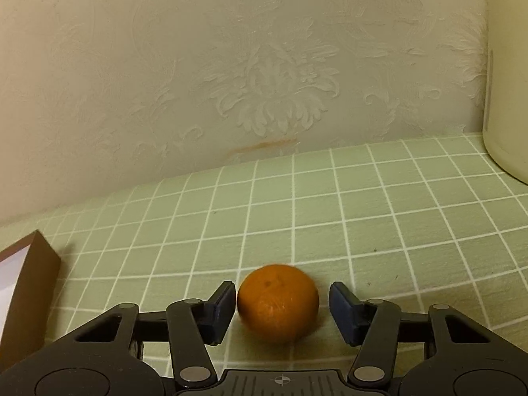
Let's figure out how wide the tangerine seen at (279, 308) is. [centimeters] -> 4.2 centimeters.
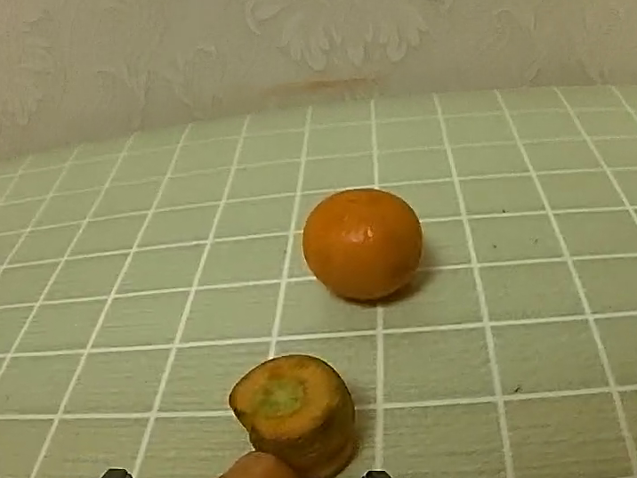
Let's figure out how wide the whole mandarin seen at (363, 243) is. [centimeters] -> 4.3 centimeters.
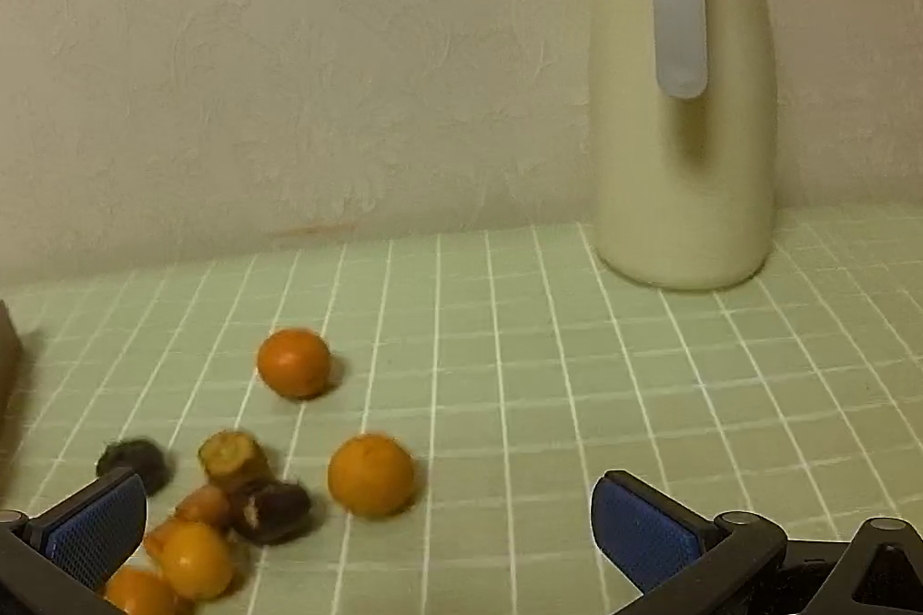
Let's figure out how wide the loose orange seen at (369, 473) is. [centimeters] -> 4.2 centimeters.
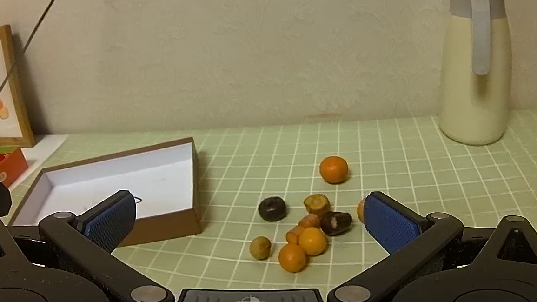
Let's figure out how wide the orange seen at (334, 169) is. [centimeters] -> 4.6 centimeters.
